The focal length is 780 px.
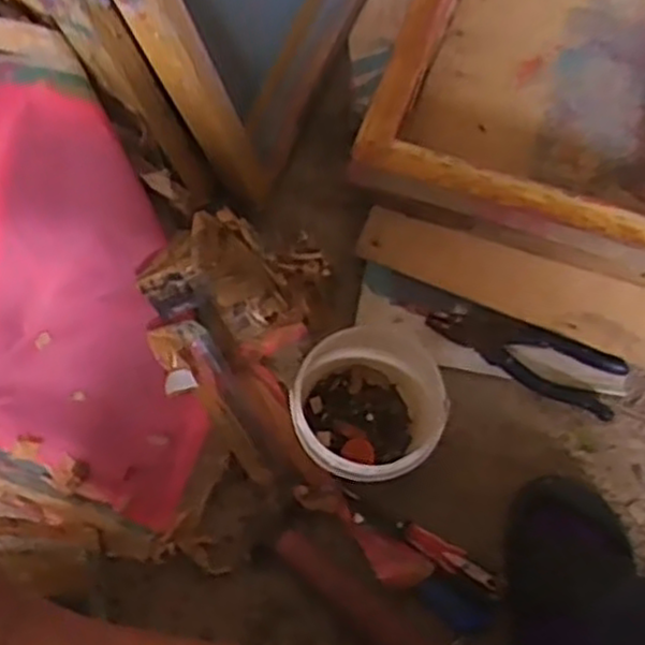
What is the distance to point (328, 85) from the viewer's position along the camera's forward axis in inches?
34.09

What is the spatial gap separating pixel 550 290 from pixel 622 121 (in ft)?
0.722

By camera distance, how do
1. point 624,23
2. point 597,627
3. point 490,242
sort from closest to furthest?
point 597,627 → point 490,242 → point 624,23

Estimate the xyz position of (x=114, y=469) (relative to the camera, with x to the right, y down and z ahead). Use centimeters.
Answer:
(-19.8, 14.0, 72.6)

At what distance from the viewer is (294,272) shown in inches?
30.12

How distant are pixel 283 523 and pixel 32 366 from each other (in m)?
0.286

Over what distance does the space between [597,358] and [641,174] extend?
0.224 meters

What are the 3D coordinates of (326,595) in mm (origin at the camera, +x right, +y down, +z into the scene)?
(3, 245, 698)

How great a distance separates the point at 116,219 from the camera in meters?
0.703

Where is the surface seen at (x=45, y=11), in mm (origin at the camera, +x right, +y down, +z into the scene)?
(-225, -252, 626)

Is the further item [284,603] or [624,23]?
[624,23]

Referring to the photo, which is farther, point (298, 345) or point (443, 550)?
point (298, 345)

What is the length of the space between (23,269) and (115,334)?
0.346 feet

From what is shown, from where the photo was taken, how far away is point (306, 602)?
27.81 inches

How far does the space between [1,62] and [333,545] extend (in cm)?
51.0

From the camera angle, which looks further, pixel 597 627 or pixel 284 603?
pixel 284 603

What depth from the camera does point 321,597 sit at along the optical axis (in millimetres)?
699

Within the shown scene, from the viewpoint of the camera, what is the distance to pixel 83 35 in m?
0.622

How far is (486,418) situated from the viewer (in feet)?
2.530

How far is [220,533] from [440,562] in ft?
0.665

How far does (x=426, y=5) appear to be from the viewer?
2.622 feet

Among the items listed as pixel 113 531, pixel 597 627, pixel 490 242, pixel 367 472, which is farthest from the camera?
pixel 490 242

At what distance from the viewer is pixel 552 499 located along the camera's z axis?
70.2 centimetres
